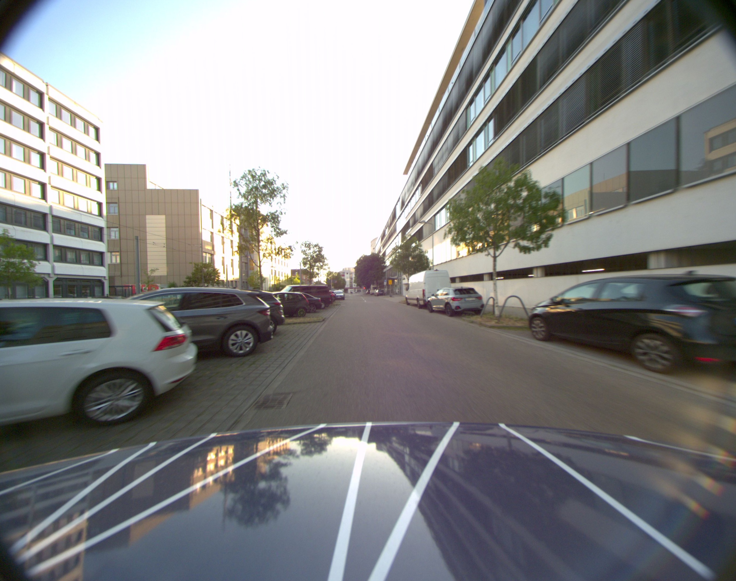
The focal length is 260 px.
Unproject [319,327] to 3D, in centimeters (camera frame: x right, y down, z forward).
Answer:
(-224, 152, 1163)

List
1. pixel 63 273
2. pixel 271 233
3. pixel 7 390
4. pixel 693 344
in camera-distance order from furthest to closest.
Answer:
pixel 63 273, pixel 271 233, pixel 693 344, pixel 7 390

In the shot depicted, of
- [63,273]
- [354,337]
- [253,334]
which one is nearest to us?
[253,334]

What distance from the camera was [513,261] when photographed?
1573 centimetres

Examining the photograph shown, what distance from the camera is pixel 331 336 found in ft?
31.3

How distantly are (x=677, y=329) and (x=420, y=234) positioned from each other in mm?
34803

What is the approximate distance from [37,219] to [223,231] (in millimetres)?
35634

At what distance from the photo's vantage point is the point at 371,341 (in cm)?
808

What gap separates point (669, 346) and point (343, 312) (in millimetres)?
15964

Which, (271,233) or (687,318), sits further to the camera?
(271,233)

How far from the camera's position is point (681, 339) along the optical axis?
3.77 meters

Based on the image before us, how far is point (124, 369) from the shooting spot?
301cm

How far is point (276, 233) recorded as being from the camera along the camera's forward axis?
1166 cm

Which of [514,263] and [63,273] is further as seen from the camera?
[63,273]

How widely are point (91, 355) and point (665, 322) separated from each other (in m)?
7.67

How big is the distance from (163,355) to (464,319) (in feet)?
37.6

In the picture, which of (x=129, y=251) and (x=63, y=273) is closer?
(x=63, y=273)

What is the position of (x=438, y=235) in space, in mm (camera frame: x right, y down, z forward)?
(7828, -6603, 29365)

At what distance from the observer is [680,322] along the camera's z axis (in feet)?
12.4

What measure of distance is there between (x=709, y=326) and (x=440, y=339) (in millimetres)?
5277

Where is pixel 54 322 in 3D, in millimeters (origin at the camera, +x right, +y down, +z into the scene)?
(-3495, 325, 2871)

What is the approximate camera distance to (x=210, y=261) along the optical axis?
53477 mm

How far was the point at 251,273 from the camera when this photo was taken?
72.4 meters
